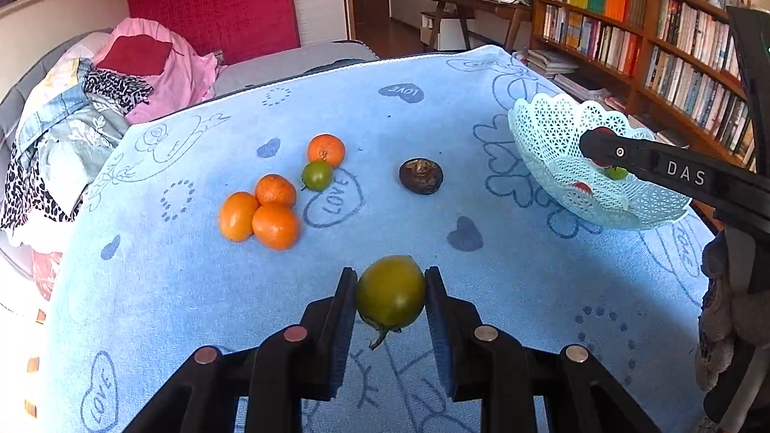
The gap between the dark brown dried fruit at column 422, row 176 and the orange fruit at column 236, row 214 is 13.3 cm.
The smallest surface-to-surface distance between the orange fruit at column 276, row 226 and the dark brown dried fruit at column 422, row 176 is 10.3 cm.
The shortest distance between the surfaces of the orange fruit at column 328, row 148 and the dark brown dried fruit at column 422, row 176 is 6.1 cm.
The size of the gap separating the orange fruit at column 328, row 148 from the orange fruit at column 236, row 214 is 7.4 cm.
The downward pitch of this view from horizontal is 49°.
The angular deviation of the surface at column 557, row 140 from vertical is 57°.
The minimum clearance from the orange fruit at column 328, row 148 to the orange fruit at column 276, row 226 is 7.4 cm.
